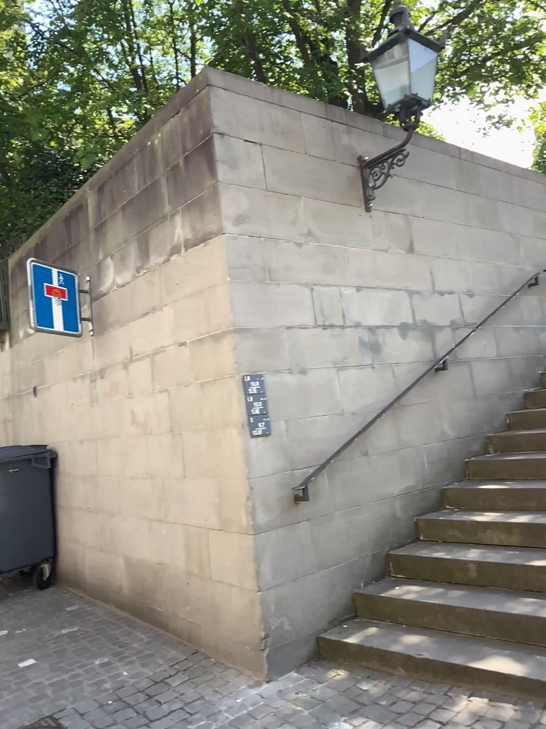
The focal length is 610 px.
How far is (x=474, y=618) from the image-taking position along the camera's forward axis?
309 centimetres

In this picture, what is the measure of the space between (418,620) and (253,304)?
1972 mm

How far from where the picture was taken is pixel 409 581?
372 cm

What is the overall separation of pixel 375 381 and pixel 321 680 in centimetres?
187

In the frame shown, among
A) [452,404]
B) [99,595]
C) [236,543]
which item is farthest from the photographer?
[99,595]

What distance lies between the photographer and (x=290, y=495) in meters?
3.52

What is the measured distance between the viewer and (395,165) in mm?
4648

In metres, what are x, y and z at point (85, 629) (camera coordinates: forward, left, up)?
(4.28, 1.33, -1.88)

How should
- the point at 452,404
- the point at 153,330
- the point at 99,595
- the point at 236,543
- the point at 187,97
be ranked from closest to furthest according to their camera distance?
the point at 236,543 → the point at 187,97 → the point at 153,330 → the point at 452,404 → the point at 99,595

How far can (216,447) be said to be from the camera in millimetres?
3557

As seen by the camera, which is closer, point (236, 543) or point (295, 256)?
point (236, 543)

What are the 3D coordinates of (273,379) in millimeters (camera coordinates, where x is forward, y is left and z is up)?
(3572, 6, -96)

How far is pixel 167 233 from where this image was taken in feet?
13.1

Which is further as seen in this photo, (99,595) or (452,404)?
(99,595)

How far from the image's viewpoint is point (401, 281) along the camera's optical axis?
14.8ft

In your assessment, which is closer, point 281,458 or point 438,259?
point 281,458

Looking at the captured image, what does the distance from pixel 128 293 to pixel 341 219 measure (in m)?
1.64

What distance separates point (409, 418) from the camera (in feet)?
14.1

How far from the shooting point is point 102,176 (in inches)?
192

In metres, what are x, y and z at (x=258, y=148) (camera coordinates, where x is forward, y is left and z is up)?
(3.81, 0.10, 1.34)

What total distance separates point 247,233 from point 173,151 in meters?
0.83

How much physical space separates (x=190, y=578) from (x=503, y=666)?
73.4 inches

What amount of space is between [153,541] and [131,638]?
0.63 m
